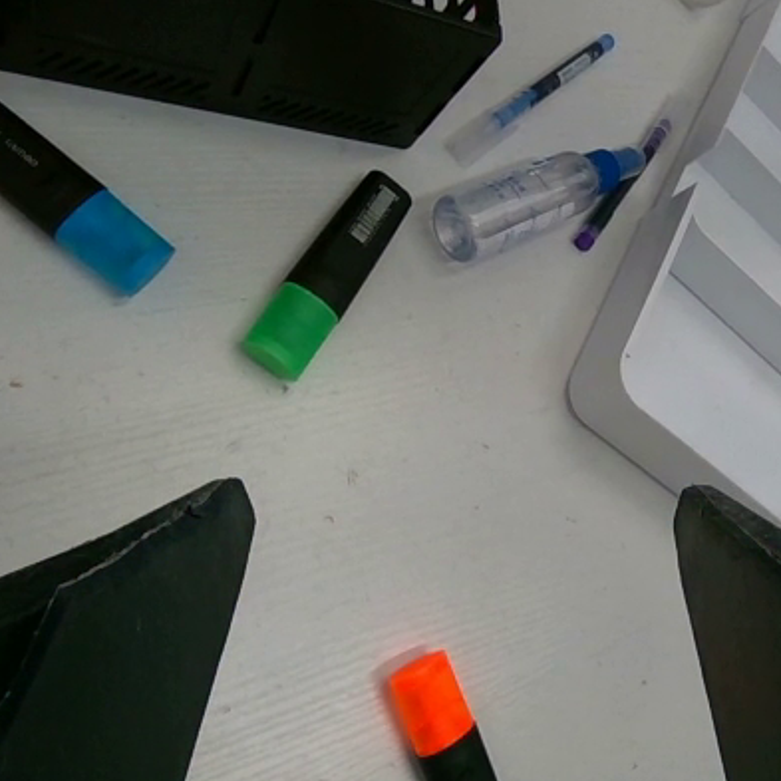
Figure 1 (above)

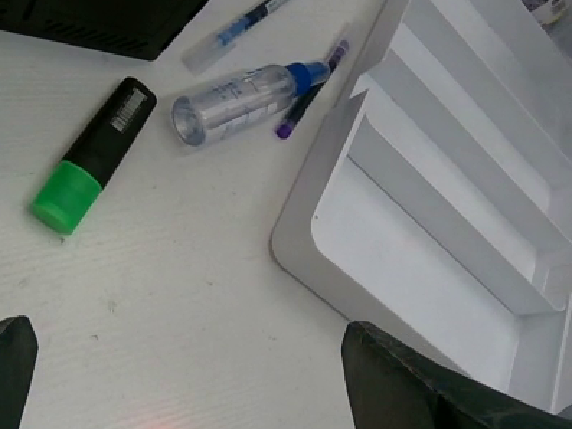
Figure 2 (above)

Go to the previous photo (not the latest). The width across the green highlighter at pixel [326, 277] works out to 27 mm.
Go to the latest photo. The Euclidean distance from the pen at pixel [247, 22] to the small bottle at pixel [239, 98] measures 76 mm.
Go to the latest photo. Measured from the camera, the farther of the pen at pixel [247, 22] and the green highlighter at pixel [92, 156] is the pen.
